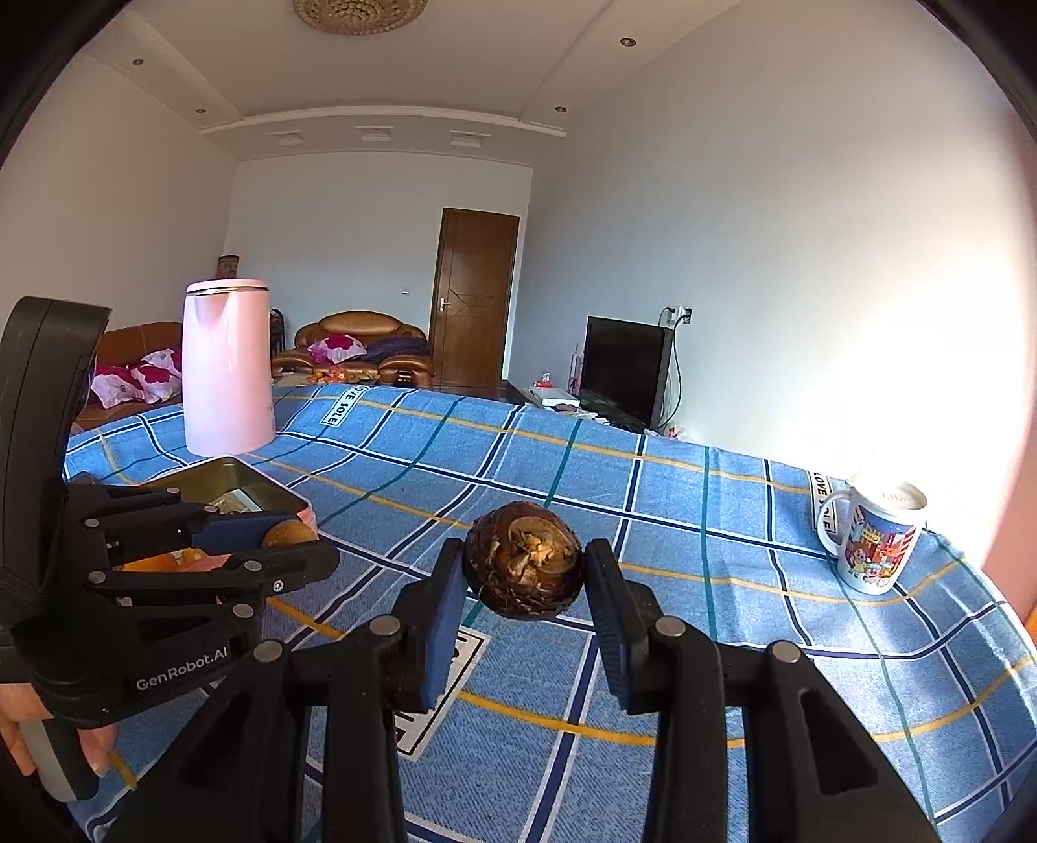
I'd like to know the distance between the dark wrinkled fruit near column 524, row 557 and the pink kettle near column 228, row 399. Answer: About 460 millimetres apart.
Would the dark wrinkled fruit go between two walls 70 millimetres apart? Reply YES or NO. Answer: YES
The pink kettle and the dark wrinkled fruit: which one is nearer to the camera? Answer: The dark wrinkled fruit, by the look of it.
